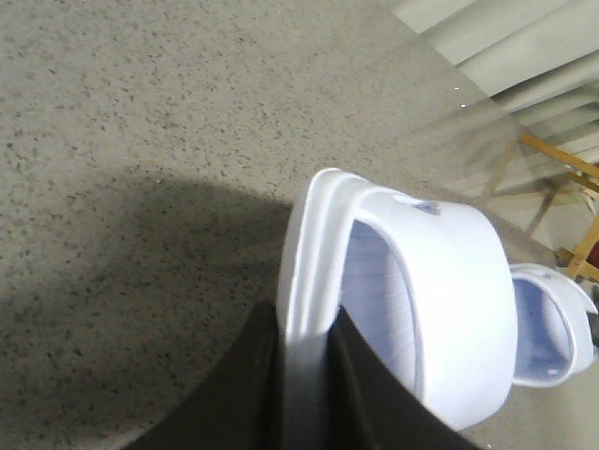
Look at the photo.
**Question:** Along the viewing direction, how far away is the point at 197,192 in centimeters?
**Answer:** 24.0

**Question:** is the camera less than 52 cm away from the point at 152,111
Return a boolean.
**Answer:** True

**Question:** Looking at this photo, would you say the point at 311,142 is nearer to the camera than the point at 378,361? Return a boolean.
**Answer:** False

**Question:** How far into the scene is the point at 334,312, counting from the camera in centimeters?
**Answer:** 10.4

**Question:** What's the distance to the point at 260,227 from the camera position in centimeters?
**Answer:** 27.0

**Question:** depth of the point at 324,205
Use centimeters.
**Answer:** 12.5

